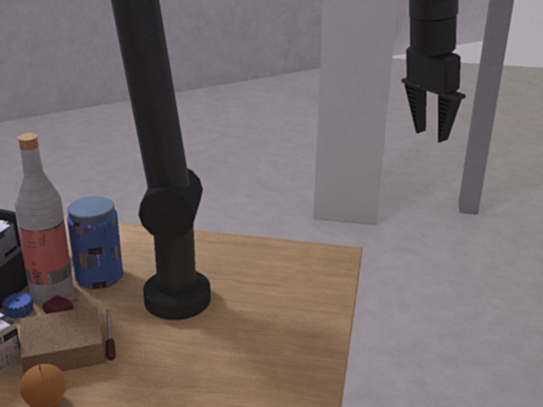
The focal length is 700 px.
What's the distance between point (x=403, y=16) and the gear at pixel (x=18, y=305)?
That's roughly 4.62 metres.
Report the point-to-point distance between the plug at pixel (x=58, y=304) and the box at pixel (x=62, y=340).
Approximately 0.12 metres.
Roughly how far is the jar at pixel (x=95, y=242) from point (x=174, y=48) in the actual scene?
That's roughly 3.39 metres.
Calculate the distance from point (x=160, y=60) to point (x=437, y=236).
2.14 metres
How far away does point (x=174, y=48) sit from the point where this was shot?
4.44 metres, roughly.
If I'm looking through this camera, how far away is the jar at pixel (x=95, y=242)?
Roughly 1.23 metres from the viewpoint.
Depth estimate for the box at pixel (x=62, y=340), please.
Maybe 1.08 metres.
Estimate how far from the lens the plug at pixel (x=58, y=304) is.
About 1.19 metres.
